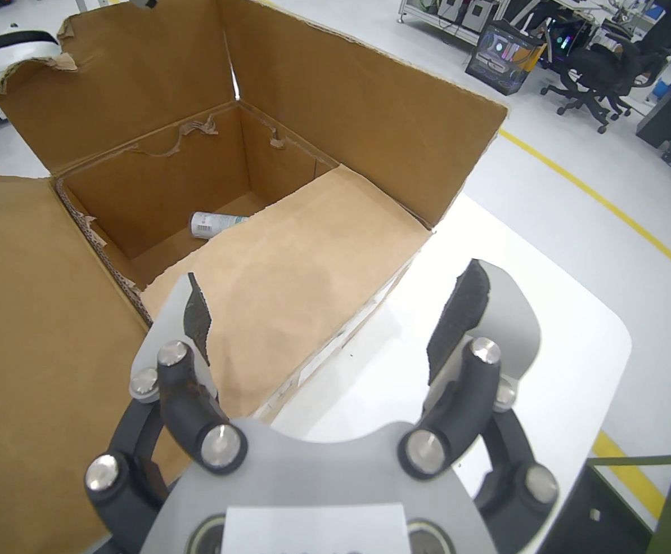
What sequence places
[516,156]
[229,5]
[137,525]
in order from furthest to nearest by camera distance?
[516,156] → [229,5] → [137,525]

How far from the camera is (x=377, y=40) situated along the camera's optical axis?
2504 millimetres

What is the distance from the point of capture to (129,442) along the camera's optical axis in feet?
0.232

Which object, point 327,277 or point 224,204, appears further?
point 224,204

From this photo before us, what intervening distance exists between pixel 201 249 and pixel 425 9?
409.7cm

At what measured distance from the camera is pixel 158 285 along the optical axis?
0.193m

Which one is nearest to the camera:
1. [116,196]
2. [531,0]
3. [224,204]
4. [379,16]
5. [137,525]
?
[137,525]

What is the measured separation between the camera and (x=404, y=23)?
291.0cm

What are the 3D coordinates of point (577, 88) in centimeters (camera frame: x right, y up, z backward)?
(234.2, 181.0, -239.3)

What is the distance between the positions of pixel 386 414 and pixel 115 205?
1.324ft

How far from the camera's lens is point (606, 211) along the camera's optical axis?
1.713 meters

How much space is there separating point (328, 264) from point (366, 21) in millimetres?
3780

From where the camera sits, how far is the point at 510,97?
233.5cm

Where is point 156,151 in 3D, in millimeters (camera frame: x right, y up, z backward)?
(-211, 145, -294)

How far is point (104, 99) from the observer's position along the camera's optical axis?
23.1cm

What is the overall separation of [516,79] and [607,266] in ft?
6.199

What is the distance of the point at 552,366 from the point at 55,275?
56.3 cm

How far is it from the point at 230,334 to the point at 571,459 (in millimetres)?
439

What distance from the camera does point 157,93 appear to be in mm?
260

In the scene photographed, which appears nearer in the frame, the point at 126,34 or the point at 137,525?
the point at 137,525

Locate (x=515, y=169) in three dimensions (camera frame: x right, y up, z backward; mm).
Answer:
(1188, 709, -1757)

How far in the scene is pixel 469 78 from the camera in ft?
7.825

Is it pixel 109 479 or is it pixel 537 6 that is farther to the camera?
pixel 537 6
